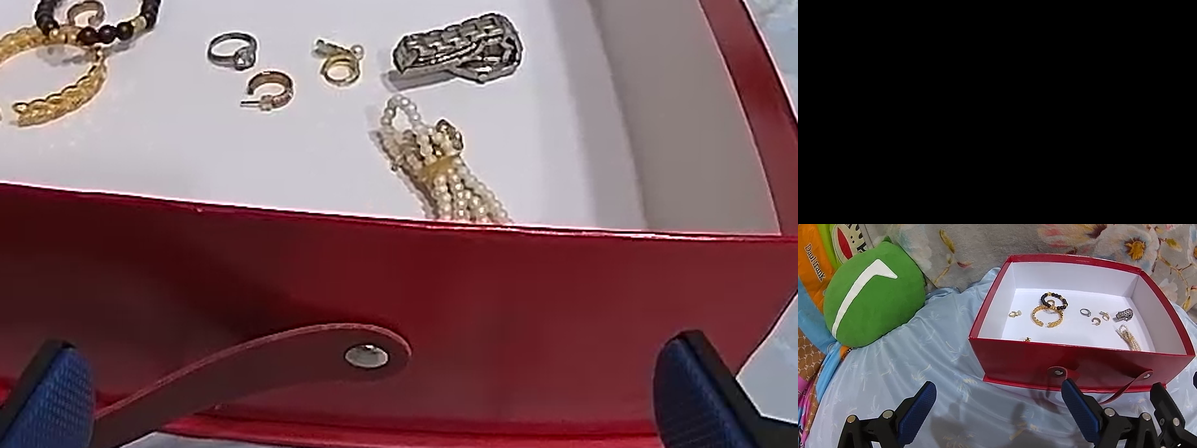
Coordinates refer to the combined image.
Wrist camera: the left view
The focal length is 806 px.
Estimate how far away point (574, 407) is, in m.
0.194
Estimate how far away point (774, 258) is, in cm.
15.1
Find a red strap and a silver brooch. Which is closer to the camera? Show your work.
Red strap: pixel (243, 370), depth: about 17.1 cm
Silver brooch: pixel (457, 54), depth: about 31.2 cm
Compare the depths: 17.1 < 31.2
Closer: red strap
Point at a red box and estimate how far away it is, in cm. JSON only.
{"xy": [243, 305], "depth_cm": 16.9}
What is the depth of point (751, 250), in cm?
14.9
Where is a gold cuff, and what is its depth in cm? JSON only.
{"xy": [42, 85], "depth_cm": 31.6}
